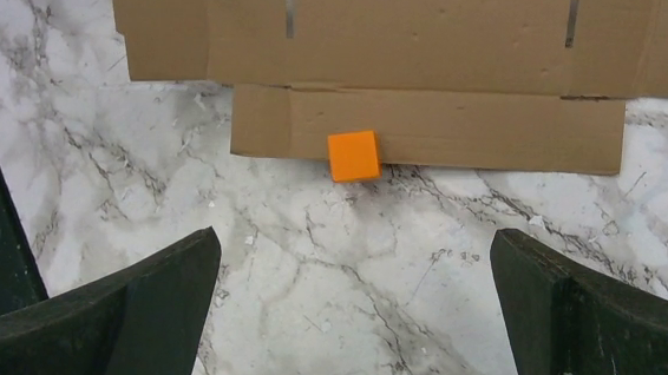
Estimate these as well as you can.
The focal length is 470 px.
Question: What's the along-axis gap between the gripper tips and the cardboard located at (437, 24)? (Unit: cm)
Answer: Roughly 17.8 cm ahead of the tips.

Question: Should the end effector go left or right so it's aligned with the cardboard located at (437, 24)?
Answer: Right!

